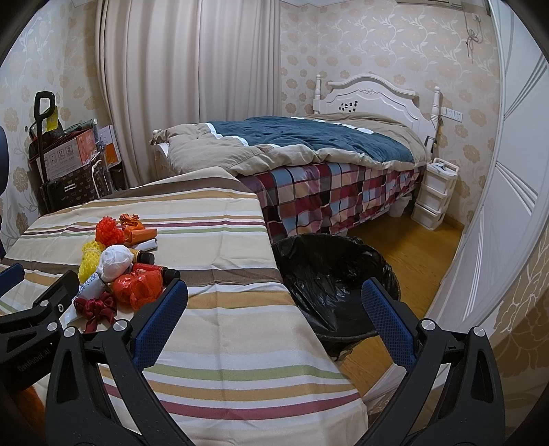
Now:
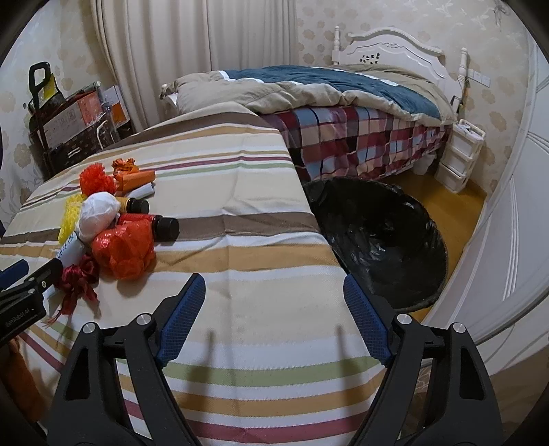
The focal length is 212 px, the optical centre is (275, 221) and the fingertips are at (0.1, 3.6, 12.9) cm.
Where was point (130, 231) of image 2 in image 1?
[147, 278]
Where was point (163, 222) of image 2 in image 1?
[169, 272]
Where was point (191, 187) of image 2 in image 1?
[187, 245]
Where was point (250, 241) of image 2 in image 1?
[232, 288]
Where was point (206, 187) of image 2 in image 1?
[198, 246]
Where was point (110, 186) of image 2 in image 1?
[121, 238]
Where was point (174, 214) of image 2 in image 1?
[175, 266]
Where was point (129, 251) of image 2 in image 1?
[147, 292]
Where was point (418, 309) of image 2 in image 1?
[366, 337]
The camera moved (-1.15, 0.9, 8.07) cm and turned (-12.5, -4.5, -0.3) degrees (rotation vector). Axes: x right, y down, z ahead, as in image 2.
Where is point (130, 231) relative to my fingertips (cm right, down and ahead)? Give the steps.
Same point in image 1: (147, 278)
Lens distortion: large, but it mostly cancels out here
With the camera's turn undone = (147, 278) rotated by (12.5, 4.5, 0.3) degrees = (172, 229)
Parallax in x = 172 - 130 = 42 px
Pixels from centre = 172 - 275 = -103 px
Depth = (focal length * move right - pixels from centre * move ahead) / parallax = (212 * (-1.15) - (-103) * 8.07) / 42 = (-243.8 - (-831.21)) / 42 = 587.41 / 42 = 14.0 cm
Right of the camera ~ -11.5 cm
Down from the camera ~ 0.8 cm
From the fingertips = (right, down, depth) - fingertips = (-11.5, 0.8, 14.0) - (0.1, 3.6, 12.9) = (-11.6, -2.8, 1.1) cm
Between the fingers? no
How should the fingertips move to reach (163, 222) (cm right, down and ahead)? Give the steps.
Same point in image 1: (169, 272)
Lens distortion: too large to triangulate
Depth by eye ~ 17.5 cm
Right of the camera ~ -10.2 cm
Down from the camera ~ 0.1 cm
From the fingertips = (right, down, depth) - fingertips = (-10.2, 0.1, 17.5) - (0.1, 3.6, 12.9) = (-10.3, -3.5, 4.6) cm
Between the fingers? no
